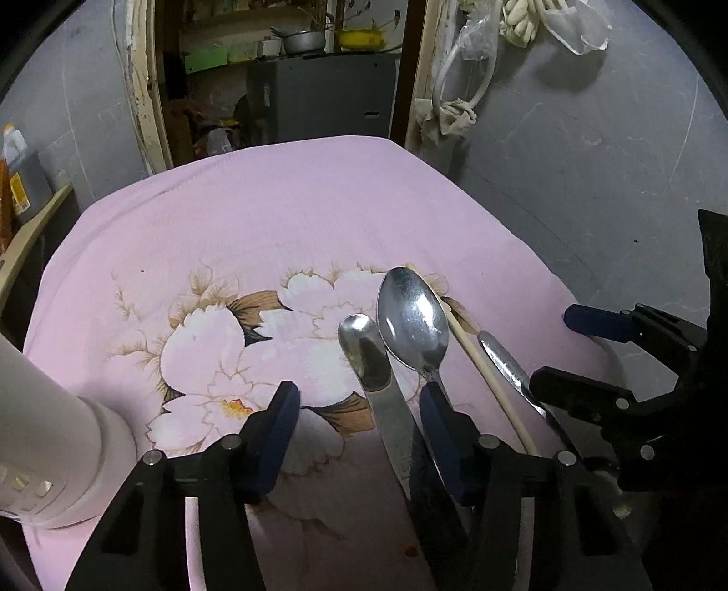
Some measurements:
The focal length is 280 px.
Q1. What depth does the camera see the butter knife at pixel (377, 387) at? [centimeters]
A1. about 12.5cm

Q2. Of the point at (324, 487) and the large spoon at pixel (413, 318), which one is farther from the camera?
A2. the large spoon at pixel (413, 318)

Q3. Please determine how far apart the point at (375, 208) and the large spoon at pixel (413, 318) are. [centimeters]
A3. about 12.5cm

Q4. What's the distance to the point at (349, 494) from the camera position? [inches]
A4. about 3.7in

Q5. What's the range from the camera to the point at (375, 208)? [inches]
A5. about 8.6in

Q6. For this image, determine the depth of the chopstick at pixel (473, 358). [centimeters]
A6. about 13.8cm

